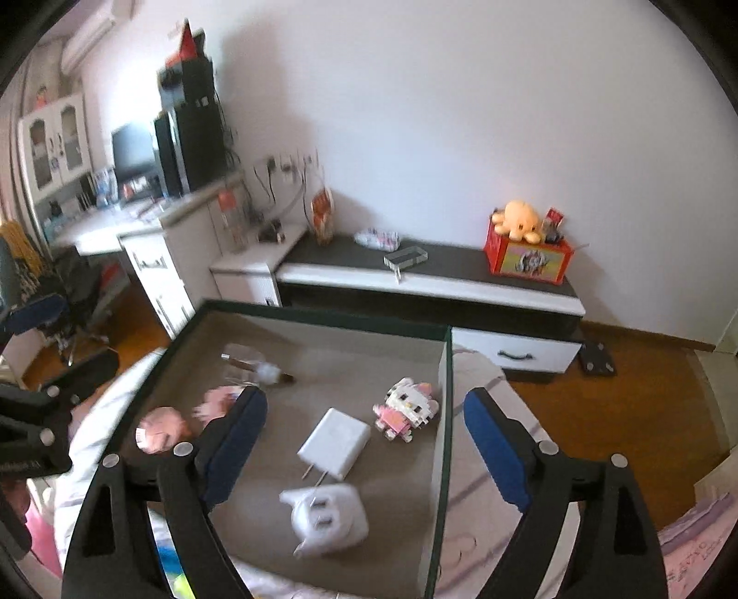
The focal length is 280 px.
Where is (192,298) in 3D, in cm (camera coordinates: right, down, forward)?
(-64.5, -6.5, 93.9)

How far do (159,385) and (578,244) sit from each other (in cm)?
146.8

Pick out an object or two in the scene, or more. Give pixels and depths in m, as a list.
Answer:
- flat white charger [335,443]: 0.206 m

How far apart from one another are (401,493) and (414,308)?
827mm

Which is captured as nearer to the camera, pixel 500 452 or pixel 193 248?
pixel 500 452

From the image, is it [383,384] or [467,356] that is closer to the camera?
[383,384]

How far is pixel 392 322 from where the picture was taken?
267mm

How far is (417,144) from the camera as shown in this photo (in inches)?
36.05

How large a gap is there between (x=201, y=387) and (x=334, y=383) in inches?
5.77

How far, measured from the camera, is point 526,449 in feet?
0.223

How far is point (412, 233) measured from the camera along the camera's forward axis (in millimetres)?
1167

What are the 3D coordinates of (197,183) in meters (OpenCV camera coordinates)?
(-0.634, -0.509, 0.870)

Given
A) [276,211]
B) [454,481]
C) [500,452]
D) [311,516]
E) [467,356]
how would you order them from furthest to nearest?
[276,211] → [467,356] → [454,481] → [311,516] → [500,452]

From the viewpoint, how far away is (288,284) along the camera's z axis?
3.282ft

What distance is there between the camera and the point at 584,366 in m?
1.074

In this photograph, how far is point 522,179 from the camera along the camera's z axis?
90.1 cm

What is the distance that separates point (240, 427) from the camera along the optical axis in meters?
0.082

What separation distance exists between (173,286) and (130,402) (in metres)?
0.885
